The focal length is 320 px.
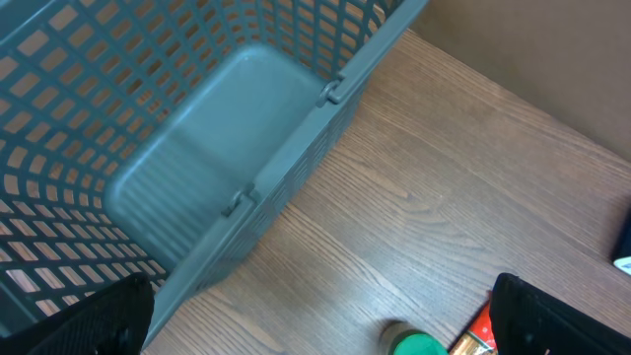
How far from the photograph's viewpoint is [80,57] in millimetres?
320

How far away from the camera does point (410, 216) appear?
479 mm

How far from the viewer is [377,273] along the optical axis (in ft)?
1.502

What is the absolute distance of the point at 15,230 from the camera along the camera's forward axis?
0.928 ft

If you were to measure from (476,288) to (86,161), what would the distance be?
1.833 feet

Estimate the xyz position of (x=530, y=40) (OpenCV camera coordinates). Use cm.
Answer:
(30.0, -19.4, 44.4)

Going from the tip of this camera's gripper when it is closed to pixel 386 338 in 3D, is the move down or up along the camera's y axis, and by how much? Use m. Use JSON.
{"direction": "down", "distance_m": 0.168}

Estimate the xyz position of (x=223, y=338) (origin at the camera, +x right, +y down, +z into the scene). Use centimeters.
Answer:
(-13.0, 22.0, 43.9)

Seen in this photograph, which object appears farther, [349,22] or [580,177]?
[580,177]

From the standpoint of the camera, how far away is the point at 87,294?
285 millimetres

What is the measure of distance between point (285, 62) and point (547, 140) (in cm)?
44.4

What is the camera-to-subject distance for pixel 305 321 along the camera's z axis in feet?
1.451

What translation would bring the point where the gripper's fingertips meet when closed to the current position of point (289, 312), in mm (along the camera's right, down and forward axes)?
(-38, 152, 351)

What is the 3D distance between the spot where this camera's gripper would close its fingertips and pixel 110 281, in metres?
0.307

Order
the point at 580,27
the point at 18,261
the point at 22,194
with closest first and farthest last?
1. the point at 18,261
2. the point at 22,194
3. the point at 580,27

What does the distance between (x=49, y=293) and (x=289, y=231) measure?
0.286 meters

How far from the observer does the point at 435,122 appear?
52.1 cm

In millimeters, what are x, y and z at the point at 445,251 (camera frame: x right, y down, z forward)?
(186, 106, 463)

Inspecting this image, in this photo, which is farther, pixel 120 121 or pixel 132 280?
pixel 120 121

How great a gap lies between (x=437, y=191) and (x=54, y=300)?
18.12 inches

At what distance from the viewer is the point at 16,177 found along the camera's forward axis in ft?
1.080

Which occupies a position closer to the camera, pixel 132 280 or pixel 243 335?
pixel 132 280

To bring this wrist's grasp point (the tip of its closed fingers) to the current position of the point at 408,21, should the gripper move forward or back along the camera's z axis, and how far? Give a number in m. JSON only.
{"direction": "forward", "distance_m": 0.168}

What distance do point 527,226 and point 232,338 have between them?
0.456 metres

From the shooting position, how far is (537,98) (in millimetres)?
509

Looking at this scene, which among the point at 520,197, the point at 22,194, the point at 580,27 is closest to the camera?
the point at 22,194

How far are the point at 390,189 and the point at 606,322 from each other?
338 millimetres
